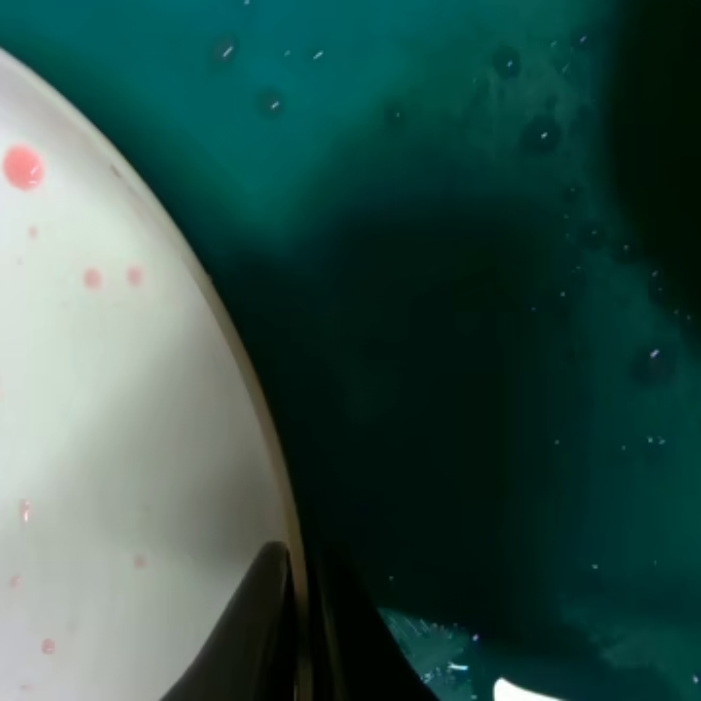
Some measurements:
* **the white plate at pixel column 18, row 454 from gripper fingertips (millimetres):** 52
